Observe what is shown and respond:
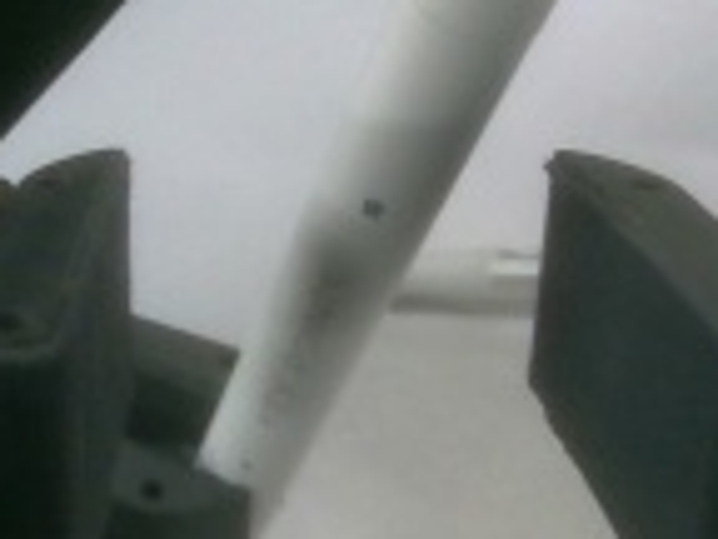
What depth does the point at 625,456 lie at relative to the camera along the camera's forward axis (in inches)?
3.50

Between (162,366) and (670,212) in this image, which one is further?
(162,366)

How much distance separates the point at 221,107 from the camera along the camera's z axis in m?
0.38

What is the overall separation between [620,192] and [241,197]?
25.5 centimetres

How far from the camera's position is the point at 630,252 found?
0.09 m

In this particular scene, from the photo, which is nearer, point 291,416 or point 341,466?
point 291,416

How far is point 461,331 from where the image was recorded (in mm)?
251

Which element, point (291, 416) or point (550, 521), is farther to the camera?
point (550, 521)

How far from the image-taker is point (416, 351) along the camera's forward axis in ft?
0.84

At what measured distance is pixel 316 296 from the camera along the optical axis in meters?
0.11

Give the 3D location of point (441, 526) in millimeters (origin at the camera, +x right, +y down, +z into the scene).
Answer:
(15, 50, 222)

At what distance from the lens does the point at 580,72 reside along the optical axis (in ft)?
0.93

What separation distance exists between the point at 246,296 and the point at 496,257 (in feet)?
0.28

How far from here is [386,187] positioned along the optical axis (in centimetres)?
9.9

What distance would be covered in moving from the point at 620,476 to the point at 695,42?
0.648 ft

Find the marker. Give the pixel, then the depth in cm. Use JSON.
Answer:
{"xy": [481, 37], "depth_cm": 8.6}

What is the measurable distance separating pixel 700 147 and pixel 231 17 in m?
0.24

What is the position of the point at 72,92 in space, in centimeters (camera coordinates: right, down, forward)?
(-13.2, -8.1, 48.1)
